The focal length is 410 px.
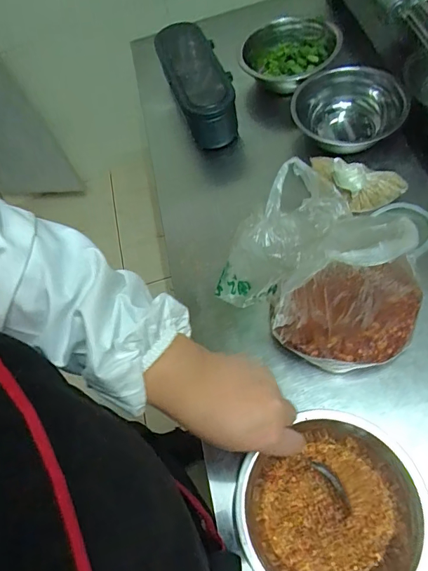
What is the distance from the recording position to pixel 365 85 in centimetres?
61.9

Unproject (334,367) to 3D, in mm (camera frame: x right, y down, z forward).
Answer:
(141, 96, 481)

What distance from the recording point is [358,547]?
1.300 ft

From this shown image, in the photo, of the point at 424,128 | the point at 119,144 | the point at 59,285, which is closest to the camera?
the point at 59,285

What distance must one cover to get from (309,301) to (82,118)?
1328mm

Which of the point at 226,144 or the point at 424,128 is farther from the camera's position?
the point at 226,144

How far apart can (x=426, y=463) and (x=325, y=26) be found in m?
0.68

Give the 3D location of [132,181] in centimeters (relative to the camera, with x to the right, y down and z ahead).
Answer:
(-32.6, -42.0, 165.9)

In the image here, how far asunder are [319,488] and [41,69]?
4.253ft

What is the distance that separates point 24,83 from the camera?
1.28m

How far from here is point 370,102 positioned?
62.9 cm

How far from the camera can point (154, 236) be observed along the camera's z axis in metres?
1.67

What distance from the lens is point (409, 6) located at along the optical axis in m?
0.54

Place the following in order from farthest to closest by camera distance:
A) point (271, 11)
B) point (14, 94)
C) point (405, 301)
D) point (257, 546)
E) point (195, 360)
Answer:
point (14, 94)
point (271, 11)
point (405, 301)
point (257, 546)
point (195, 360)

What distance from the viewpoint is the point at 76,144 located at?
1.56 metres

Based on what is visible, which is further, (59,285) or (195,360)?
(195,360)

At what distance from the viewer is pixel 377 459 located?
1.438 feet

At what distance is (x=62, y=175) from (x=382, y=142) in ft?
4.71

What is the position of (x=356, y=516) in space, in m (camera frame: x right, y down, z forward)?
(0.138, 0.223, 0.397)

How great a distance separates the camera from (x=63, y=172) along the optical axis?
67.58 inches

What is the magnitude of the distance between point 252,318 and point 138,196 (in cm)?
125.3

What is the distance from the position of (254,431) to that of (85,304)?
164mm

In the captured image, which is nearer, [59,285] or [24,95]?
[59,285]
